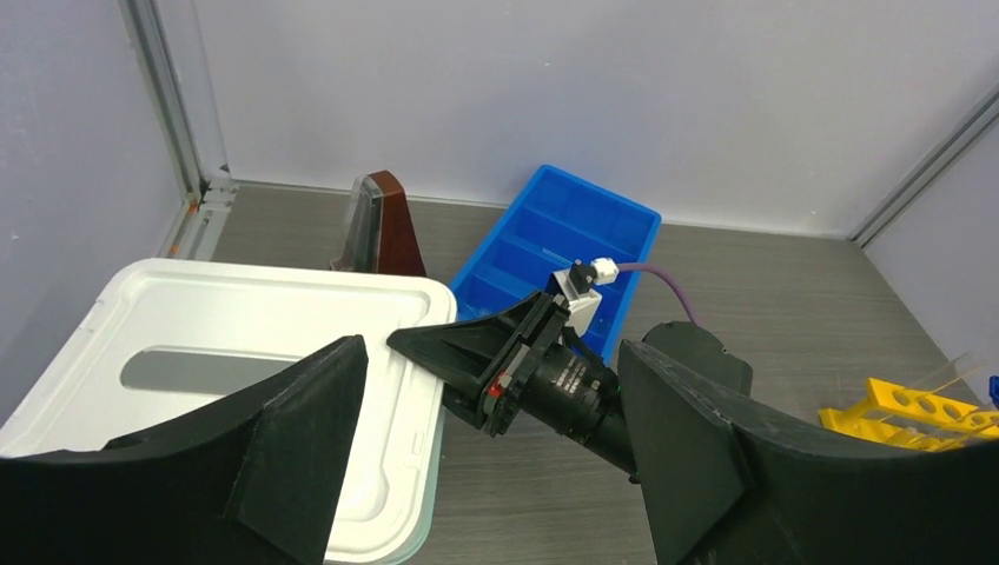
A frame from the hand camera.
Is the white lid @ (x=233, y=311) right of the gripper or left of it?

left

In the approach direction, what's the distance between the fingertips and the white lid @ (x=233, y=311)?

around 16.6 cm

